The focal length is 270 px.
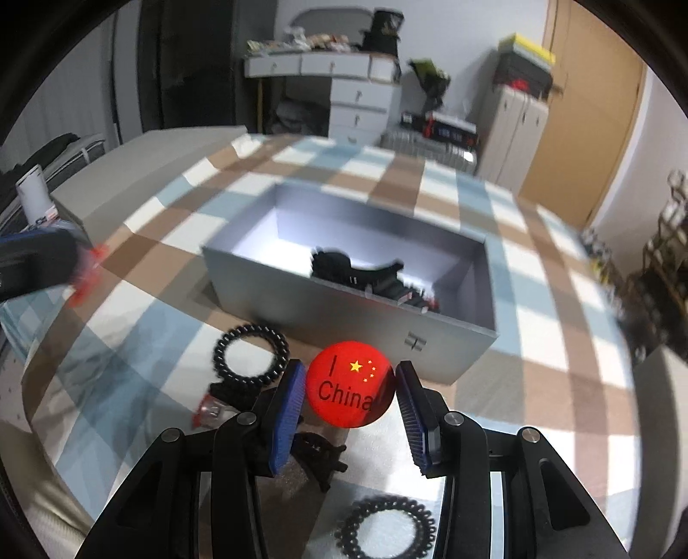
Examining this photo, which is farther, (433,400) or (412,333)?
(412,333)

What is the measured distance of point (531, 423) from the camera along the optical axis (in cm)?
15.3

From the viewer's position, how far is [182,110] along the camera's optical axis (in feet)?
4.420

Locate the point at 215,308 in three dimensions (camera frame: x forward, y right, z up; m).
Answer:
(0.191, -0.108, -0.008)

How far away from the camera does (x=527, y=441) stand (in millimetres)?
58

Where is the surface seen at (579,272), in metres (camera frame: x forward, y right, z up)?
(0.305, 0.361, 0.042)

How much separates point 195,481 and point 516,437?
0.336 ft

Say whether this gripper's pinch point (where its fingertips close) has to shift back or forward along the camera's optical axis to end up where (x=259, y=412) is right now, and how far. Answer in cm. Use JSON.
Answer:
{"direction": "back", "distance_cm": 4.8}

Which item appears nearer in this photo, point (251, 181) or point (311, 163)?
point (251, 181)

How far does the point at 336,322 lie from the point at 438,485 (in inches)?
4.74

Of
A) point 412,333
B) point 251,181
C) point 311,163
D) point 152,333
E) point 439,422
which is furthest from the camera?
point 311,163

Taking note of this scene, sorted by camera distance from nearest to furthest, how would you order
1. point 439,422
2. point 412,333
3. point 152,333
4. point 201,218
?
1. point 439,422
2. point 412,333
3. point 152,333
4. point 201,218

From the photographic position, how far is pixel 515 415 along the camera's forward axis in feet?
0.518

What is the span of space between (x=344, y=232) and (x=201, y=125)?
2.046 m

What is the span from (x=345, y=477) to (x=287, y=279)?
117mm

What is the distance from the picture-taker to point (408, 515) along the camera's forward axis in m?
0.112

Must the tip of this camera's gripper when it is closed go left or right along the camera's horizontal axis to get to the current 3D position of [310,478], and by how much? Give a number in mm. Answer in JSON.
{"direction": "left", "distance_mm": 24}

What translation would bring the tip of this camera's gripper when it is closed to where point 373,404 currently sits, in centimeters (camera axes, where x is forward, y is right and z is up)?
(-1.6, 0.9, -1.1)

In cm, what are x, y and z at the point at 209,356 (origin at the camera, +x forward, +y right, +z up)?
(16.4, -10.0, -4.0)

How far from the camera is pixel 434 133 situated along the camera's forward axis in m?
0.997

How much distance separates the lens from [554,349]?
20.2cm

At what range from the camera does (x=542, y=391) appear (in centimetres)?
17.2

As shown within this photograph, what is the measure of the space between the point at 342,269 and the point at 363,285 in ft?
0.061

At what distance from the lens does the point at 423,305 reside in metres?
0.161

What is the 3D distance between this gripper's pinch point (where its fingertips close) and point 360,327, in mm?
31

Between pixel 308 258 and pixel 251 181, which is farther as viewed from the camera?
pixel 251 181

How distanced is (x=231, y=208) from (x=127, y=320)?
18.2cm
